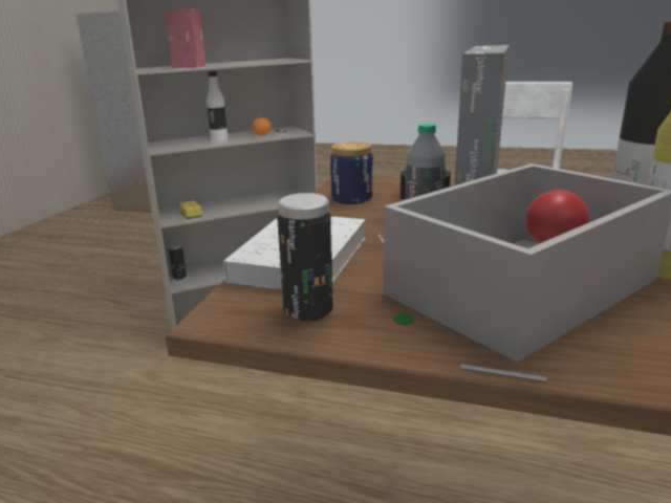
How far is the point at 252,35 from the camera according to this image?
76.80 inches

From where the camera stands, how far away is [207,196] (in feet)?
6.844

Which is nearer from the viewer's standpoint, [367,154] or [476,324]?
[476,324]

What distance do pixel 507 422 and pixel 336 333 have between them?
1.229 m

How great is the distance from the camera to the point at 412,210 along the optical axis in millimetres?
691

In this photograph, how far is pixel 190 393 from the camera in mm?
1808

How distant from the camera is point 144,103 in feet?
6.158

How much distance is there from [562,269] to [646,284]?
0.746 feet

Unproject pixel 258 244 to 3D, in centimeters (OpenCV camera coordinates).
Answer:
(-11.3, -1.0, 79.8)

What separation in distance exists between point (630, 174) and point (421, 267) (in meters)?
0.381

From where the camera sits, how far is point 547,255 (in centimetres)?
54.7

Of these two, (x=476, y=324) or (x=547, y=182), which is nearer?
(x=476, y=324)

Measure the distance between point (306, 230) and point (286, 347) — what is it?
0.132 metres

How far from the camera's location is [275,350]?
1.964 feet

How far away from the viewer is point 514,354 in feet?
1.883

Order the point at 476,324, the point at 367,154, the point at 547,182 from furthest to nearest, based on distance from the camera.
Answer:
the point at 367,154 > the point at 547,182 > the point at 476,324

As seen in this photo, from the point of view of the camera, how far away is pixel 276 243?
2.626 ft

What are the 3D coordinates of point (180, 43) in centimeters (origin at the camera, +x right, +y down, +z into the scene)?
(-49.3, -66.3, 171.9)

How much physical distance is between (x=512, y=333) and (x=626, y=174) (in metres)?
0.393

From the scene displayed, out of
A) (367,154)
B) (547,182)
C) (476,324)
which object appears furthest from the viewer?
(367,154)

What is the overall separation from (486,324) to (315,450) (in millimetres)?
1111

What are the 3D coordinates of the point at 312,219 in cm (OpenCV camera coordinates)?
(-2.5, -3.6, 60.7)
